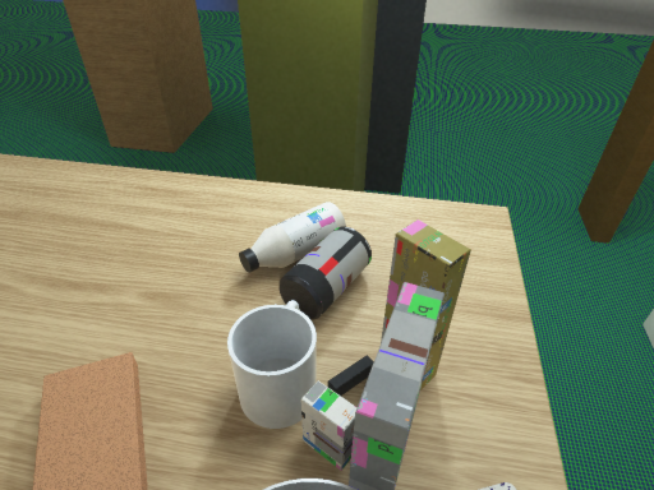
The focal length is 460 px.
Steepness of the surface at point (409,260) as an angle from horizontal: 90°
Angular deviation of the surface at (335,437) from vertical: 0°
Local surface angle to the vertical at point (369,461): 0°
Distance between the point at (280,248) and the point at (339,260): 0.087 metres
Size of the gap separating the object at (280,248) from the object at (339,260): 0.005 metres
